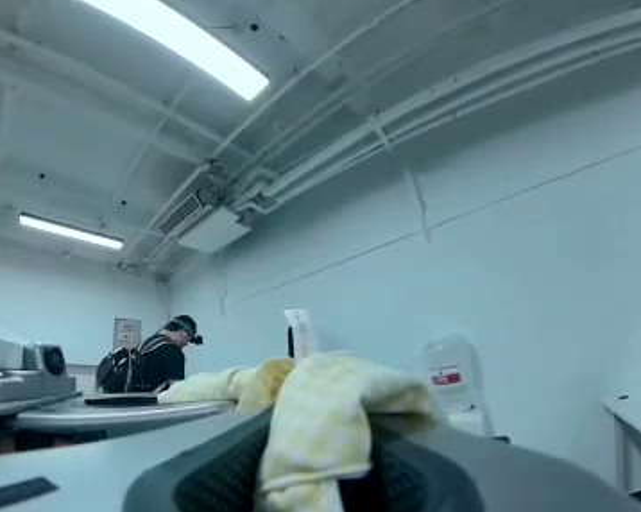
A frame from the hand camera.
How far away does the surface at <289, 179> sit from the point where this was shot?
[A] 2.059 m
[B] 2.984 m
[A] 2.059 m
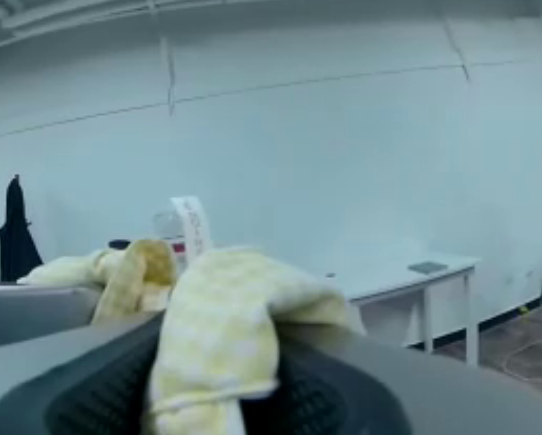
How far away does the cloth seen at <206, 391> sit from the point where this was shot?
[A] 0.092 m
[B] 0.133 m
[A] 0.092 m
